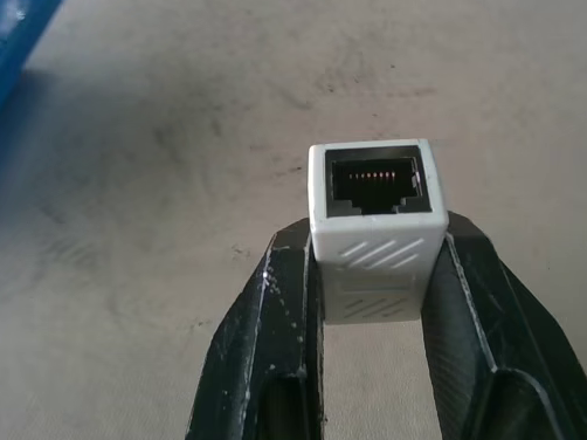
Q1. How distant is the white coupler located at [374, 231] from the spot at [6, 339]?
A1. 107 millimeters

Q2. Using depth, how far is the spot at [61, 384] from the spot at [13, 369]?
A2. 14 millimeters

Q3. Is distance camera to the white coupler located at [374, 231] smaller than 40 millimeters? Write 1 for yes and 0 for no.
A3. 0

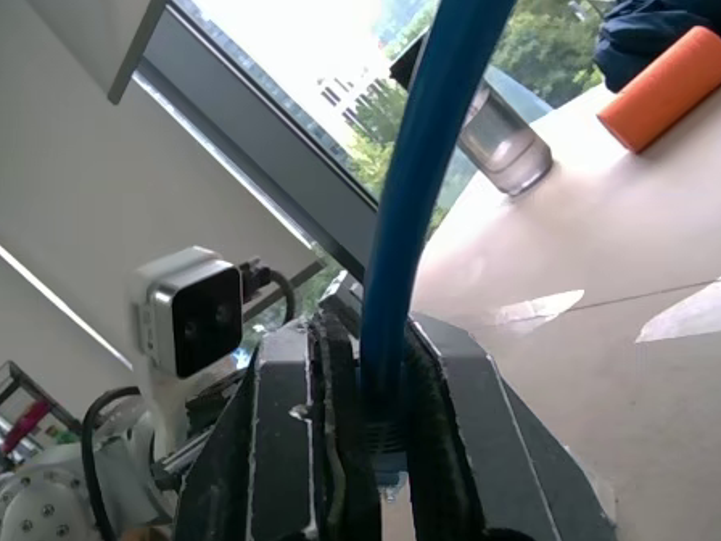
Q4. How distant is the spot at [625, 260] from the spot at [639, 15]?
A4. 306 millimeters

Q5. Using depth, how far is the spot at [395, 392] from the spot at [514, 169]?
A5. 692 millimeters

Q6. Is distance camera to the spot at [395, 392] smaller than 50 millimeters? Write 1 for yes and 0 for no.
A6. 0

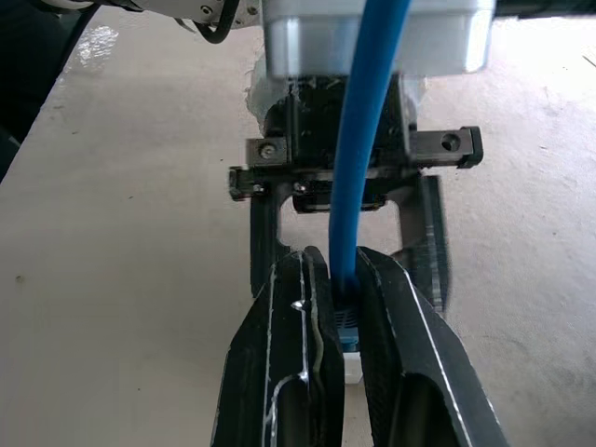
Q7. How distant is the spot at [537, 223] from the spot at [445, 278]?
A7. 94 millimeters

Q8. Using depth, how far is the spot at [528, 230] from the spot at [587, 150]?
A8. 78 millimeters

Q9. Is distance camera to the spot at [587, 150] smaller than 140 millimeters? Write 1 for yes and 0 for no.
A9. 0

